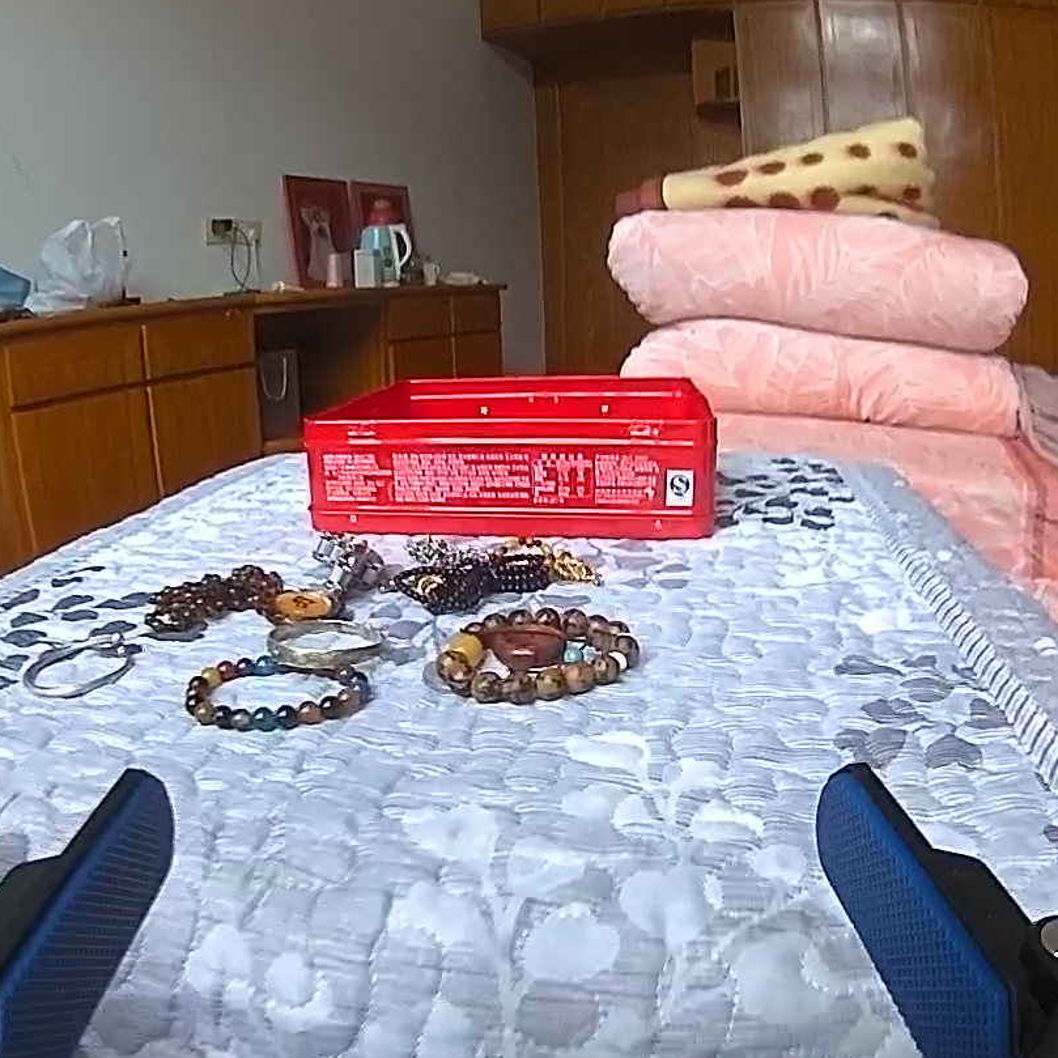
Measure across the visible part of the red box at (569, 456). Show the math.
Physical size ≈ 23.6 cm
Edge pixels: (307, 453), (714, 458)
Size in pixels = √((714 - 307)² + (458 - 453)²) = 407 px
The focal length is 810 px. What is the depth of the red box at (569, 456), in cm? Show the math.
Distance from the camera = focal length · physical size / size in pixels = 810 · 23.6 / 407 = 47.0 cm
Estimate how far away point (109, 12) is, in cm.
186.5
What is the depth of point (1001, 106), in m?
2.571
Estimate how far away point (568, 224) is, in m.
4.292
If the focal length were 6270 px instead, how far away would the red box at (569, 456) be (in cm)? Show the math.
Distance from the camera = focal length · physical size / size in pixels = 6270 · 23.6 / 407 = 363.6 cm
